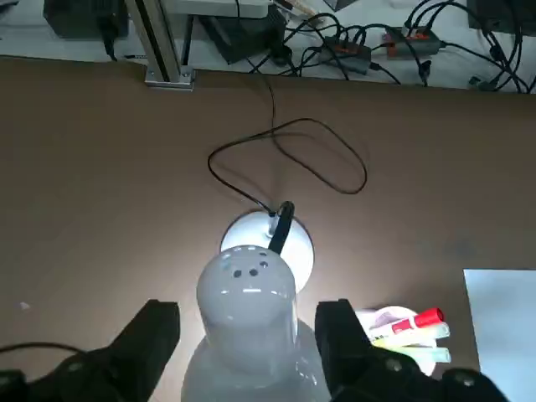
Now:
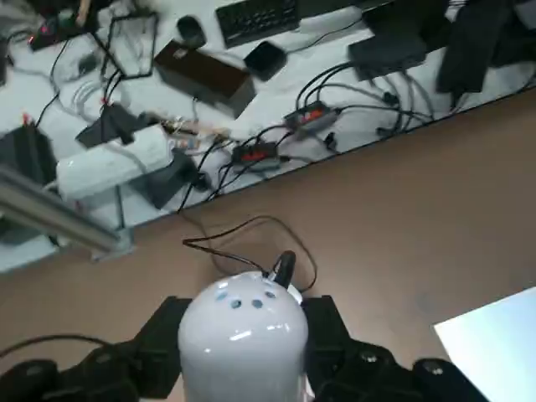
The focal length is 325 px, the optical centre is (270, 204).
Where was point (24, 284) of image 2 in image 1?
[66, 79]
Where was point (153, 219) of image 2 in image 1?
[221, 71]
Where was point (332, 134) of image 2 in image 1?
[429, 63]
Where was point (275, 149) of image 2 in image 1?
[369, 53]
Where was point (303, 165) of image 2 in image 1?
[388, 81]
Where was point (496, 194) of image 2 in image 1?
out of view
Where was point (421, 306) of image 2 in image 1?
[457, 247]
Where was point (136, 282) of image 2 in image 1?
[185, 121]
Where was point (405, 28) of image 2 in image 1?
out of view
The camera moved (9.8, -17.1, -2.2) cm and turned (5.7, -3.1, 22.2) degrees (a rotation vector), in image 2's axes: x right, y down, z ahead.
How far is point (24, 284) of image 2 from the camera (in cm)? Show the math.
Same point in image 1: (66, 79)
Lens distortion: small
Corrected for the turn = (66, 79) rotated by (-5.7, 3.1, -22.2) degrees = (69, 195)
Disparity in y = 195 - 284 = -89 px
Pixels from centre = 195 - 204 = -9 px
Depth = (focal length × move down - pixels from centre × move ahead) / disparity = (325 × (-17.1) - (-9) × (-2.2)) / (-89) = (-5557.5 - 19.8) / (-89) = -5577.3 / (-89) = 62.7 cm
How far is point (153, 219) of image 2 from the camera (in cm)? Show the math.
Same point in image 1: (221, 71)
Lens distortion: small
Corrected for the turn = (221, 71) rotated by (-5.7, 3.1, -22.2) degrees = (201, 131)
Disparity in y = 131 - 219 = -88 px
Pixels from centre = 131 - 204 = -73 px
Depth = (focal length × move down - pixels from centre × move ahead) / disparity = (325 × (-17.1) - (-73) × (-2.2)) / (-88) = (-5557.5 - 160.6) / (-88) = -5718.1 / (-88) = 65.0 cm
